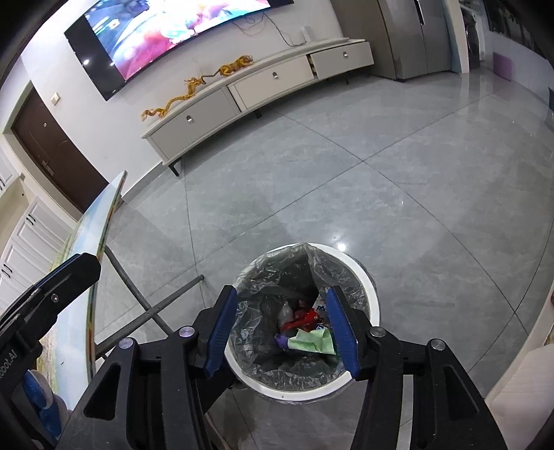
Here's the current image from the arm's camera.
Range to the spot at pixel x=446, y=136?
703 mm
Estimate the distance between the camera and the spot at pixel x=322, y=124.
1064 mm
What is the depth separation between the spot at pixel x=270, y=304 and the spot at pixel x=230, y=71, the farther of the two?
734 mm
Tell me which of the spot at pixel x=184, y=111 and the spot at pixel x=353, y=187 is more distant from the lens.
the spot at pixel x=184, y=111
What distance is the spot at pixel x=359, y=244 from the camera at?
598 mm
